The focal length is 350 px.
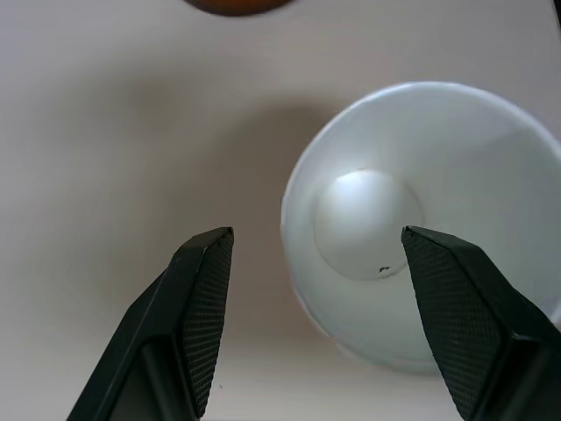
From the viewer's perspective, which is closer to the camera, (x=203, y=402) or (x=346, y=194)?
(x=203, y=402)

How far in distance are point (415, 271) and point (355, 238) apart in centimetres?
5.8

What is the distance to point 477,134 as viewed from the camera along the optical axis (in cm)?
9.9

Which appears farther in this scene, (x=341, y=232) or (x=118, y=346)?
(x=341, y=232)

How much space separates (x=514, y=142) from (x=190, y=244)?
9.1 cm

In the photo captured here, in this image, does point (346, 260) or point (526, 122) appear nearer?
point (526, 122)

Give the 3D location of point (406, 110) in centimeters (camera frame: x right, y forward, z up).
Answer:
(3.8, 10.5, 3.1)

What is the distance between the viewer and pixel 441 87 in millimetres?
98

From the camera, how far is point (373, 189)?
0.154 meters

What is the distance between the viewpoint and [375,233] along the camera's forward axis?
15.5cm

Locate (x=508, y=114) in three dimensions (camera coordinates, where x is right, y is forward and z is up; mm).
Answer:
(63, 95, 27)

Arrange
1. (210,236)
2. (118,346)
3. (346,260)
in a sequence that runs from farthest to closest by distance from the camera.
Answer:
1. (346,260)
2. (210,236)
3. (118,346)

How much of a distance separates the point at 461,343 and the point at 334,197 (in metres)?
0.093

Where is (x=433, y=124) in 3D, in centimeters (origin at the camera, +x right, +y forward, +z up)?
(4.6, 10.4, 2.6)

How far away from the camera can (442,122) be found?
10.2 centimetres

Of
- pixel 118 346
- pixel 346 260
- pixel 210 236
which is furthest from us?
pixel 346 260

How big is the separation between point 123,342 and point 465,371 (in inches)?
2.64

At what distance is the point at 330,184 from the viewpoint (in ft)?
0.512

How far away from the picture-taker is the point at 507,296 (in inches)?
2.54

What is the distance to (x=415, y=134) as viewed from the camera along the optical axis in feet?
0.367

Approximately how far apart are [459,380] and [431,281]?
0.023 meters

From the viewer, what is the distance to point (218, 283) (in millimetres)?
86
